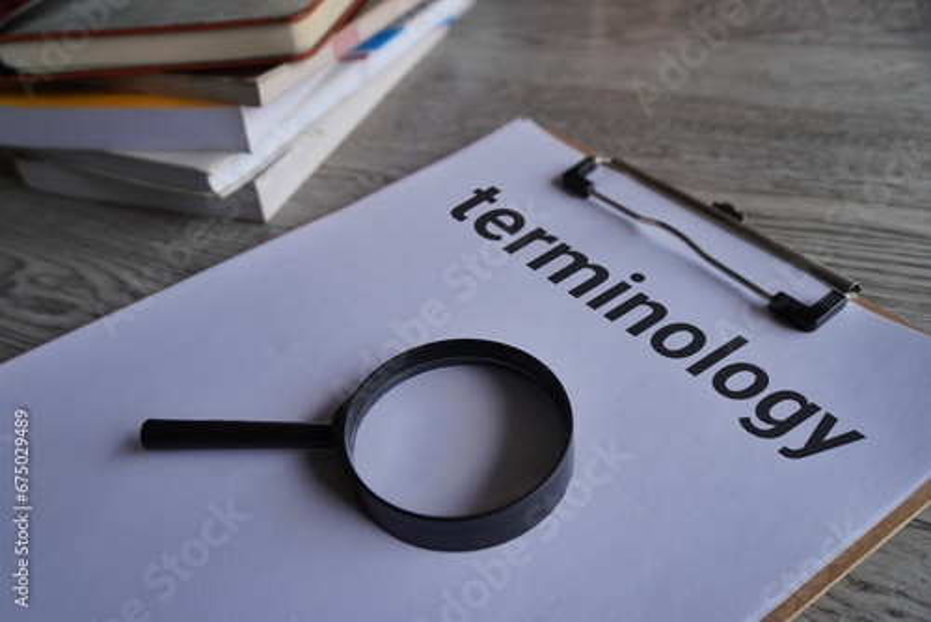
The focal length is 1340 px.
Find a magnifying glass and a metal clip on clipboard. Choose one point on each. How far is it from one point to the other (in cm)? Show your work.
Magnifying glass: at (349, 447), depth ≈ 40.2 cm
Metal clip on clipboard: at (742, 231), depth ≈ 47.5 cm
Gap in the image plane ≈ 14.9 cm
Depth gap = 47.5 − 40.2 = 7.3 cm
Total distance = √(gap in the image plane² + depth gap²) = √(14.9² + 7.3²) = 16.6 cm
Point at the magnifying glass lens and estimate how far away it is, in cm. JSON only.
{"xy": [458, 440], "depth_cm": 40.9}
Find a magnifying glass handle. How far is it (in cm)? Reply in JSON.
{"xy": [233, 434], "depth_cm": 41.4}
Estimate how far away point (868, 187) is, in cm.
51.3
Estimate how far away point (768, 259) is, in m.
0.466
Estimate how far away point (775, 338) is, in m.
0.436
